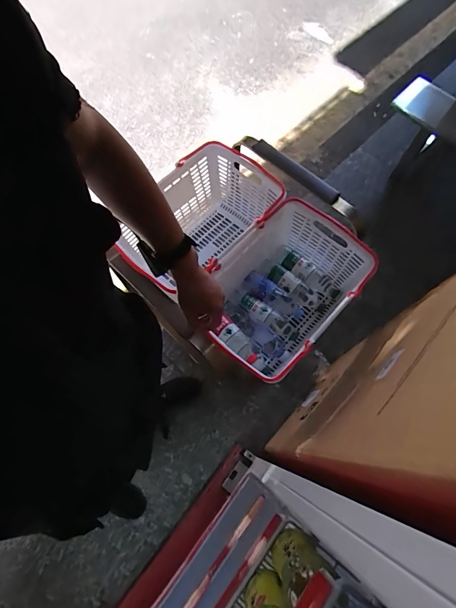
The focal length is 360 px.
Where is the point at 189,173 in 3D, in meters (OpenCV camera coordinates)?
(-0.108, -0.368, 1.016)

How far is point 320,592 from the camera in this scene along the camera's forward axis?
1.019 ft

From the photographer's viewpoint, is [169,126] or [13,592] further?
[169,126]

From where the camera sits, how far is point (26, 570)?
1.212m

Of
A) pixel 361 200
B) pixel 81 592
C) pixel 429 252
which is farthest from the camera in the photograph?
pixel 429 252

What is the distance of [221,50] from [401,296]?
163.7 cm

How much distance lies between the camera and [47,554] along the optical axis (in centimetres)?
120.3

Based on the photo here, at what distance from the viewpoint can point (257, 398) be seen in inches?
55.20

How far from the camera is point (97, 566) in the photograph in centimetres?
119.8

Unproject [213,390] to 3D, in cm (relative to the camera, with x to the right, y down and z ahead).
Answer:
(-5.6, 33.7, 140.8)

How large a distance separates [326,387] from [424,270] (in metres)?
1.196

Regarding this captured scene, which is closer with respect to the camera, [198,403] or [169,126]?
[198,403]

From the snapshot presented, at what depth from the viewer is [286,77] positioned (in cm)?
195.5

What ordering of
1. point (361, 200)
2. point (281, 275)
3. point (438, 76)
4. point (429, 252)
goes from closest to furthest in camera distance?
point (281, 275)
point (361, 200)
point (429, 252)
point (438, 76)

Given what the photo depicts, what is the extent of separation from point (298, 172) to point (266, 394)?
0.832 m

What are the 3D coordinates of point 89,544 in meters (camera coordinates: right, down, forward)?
(-0.469, 0.814, 1.224)

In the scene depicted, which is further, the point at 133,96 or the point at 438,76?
the point at 438,76

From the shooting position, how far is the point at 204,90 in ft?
6.124

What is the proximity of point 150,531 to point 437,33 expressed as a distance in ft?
9.710

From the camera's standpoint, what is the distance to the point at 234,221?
3.793 feet

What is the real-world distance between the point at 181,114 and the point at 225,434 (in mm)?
1544

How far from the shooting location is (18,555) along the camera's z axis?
1202 mm

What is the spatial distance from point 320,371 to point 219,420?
431 mm
